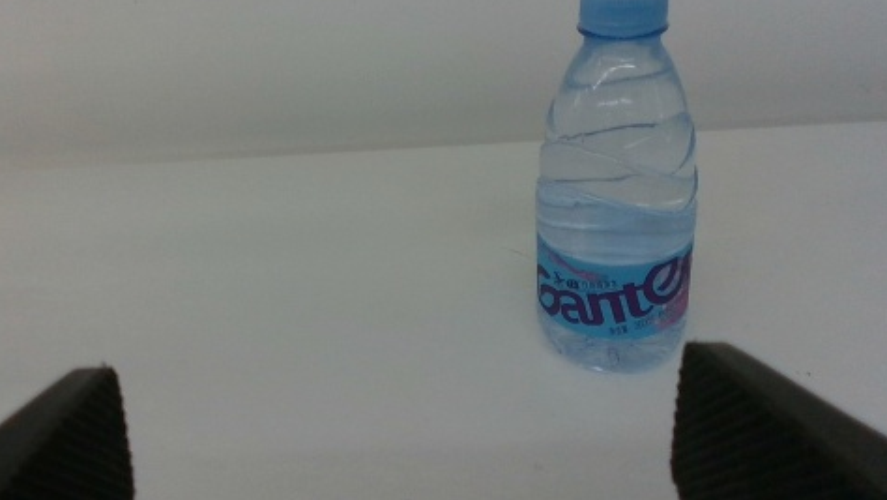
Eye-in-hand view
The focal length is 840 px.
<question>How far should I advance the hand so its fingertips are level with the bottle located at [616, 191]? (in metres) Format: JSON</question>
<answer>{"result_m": 0.212}</answer>
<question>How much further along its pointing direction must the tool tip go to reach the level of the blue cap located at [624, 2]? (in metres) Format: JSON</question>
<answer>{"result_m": 0.213}</answer>
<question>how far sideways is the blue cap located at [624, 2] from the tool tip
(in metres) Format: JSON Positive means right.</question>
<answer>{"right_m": 0.084}</answer>
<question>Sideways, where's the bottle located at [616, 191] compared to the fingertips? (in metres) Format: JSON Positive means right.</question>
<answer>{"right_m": 0.089}</answer>
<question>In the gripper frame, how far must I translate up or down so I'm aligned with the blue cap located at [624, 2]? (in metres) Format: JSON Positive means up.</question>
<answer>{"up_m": 0.038}</answer>
